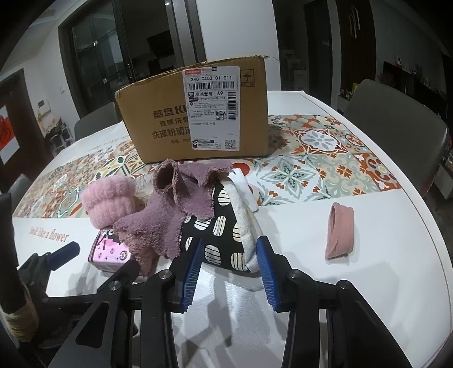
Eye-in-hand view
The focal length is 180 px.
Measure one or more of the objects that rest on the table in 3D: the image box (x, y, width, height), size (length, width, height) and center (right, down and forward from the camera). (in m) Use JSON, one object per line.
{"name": "pink headband", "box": [325, 202, 29, 58], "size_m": [0.044, 0.024, 0.034], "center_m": [0.103, 0.045, 0.131]}

